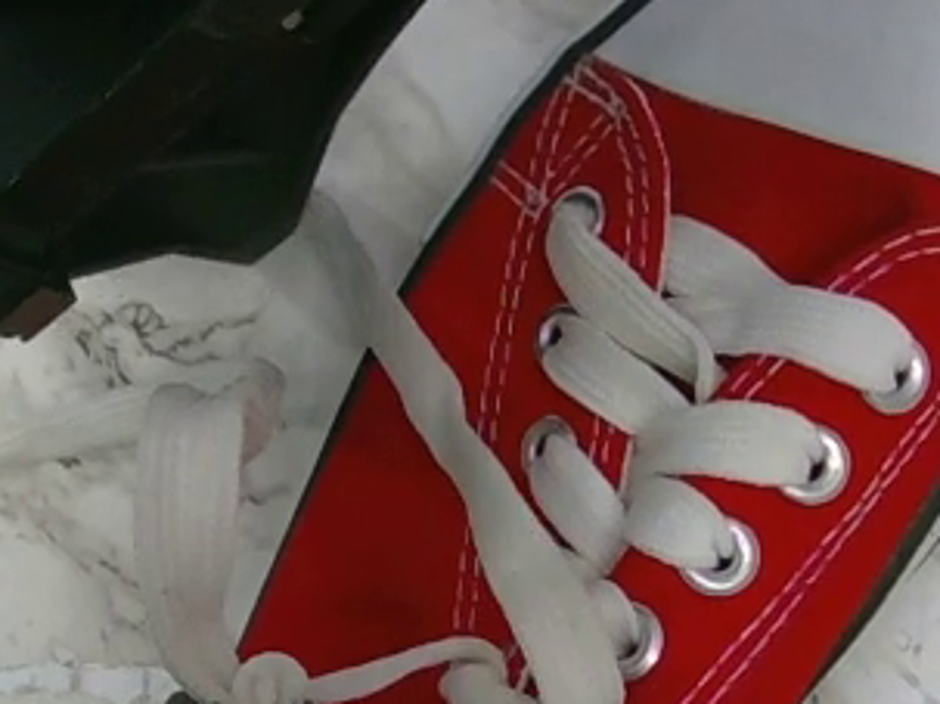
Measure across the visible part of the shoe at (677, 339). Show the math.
Real span ≈ 8.3 cm
Opposite edges: (469, 180), (935, 536)
Span in pixels = √((935 − 469)² + (536 − 180)²) = 586 px
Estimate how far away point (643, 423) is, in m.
0.177
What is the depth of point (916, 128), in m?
0.168
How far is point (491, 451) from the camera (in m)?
0.196
